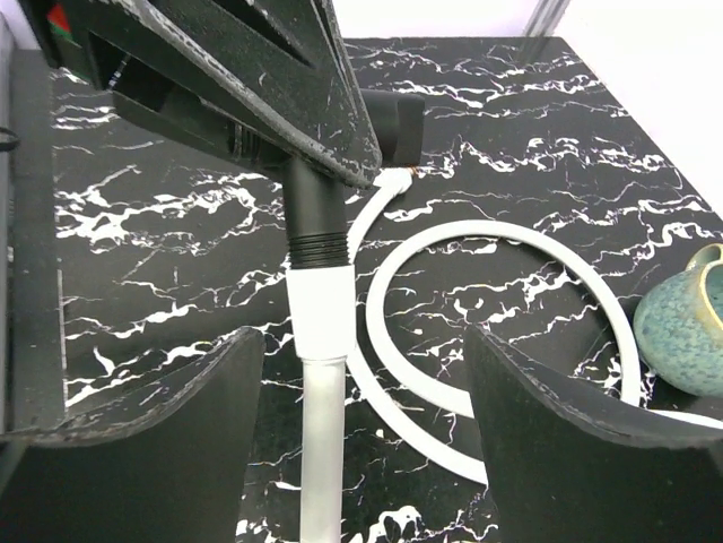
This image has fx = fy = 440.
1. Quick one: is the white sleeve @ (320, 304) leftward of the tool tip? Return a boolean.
true
